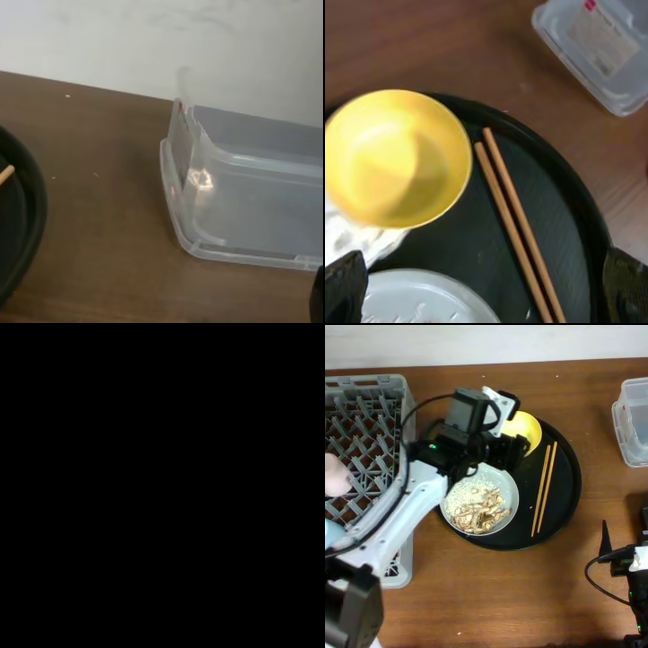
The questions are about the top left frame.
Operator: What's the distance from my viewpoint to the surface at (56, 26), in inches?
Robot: 21.9
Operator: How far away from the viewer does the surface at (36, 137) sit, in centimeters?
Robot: 45.3
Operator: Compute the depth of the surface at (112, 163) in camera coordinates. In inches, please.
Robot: 17.6
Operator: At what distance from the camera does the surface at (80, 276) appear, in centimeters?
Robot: 30.4
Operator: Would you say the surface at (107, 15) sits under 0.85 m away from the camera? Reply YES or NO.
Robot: YES.
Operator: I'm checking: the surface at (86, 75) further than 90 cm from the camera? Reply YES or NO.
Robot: NO.
